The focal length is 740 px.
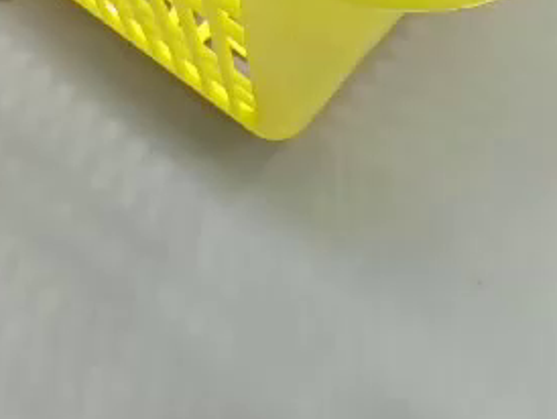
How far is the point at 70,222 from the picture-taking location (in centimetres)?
25.8

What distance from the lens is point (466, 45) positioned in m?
0.286

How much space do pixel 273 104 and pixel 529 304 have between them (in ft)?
0.409

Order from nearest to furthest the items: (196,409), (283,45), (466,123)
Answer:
(283,45) < (196,409) < (466,123)

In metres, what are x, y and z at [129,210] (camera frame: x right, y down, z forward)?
(-0.053, 0.000, 0.260)

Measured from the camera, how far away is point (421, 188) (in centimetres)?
27.0

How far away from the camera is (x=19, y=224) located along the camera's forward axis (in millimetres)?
256

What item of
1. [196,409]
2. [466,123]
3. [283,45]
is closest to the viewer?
[283,45]

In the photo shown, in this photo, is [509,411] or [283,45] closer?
[283,45]

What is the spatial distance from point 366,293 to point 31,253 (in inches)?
4.75

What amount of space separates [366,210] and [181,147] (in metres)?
0.071

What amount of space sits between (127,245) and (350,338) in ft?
0.280

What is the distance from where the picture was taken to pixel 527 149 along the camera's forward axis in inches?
10.90

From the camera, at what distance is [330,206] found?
0.266 meters

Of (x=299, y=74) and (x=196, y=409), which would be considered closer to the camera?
(x=299, y=74)

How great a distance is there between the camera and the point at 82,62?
273 mm

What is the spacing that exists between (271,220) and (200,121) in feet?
0.150

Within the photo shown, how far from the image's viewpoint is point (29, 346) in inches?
9.69

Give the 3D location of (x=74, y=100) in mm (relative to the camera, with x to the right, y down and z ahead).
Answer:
(-77, -41, 269)

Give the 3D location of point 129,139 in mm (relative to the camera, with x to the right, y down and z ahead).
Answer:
(-55, -26, 267)

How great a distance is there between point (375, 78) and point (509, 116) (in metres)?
0.055

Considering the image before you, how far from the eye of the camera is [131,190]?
0.262 meters

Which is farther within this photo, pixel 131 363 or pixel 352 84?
pixel 352 84
